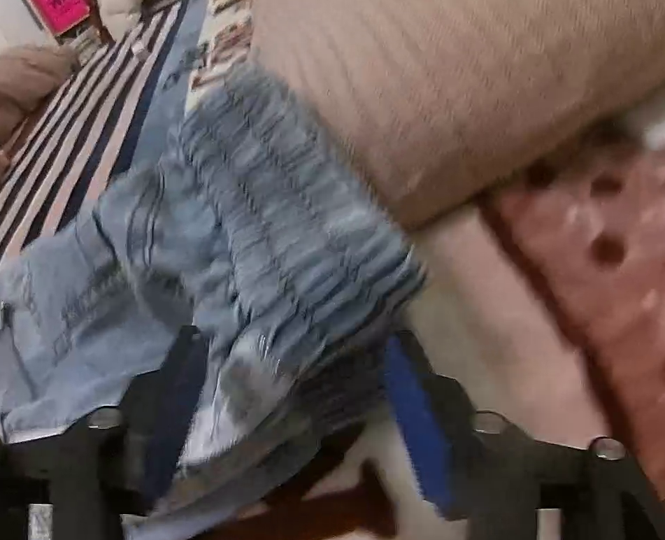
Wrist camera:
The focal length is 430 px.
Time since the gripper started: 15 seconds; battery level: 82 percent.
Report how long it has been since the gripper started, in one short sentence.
It has been 15 seconds since the gripper started.
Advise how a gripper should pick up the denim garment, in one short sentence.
Pinch a thick fold of the fabric firmly and lift it slowly so it doesn't slip or snag.
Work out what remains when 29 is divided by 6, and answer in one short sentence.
The remainder is 5.
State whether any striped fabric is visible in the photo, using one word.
Yes
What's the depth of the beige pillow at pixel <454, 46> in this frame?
Around 6.9 in.
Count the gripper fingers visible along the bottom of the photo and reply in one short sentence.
There are two gripper fingers visible.
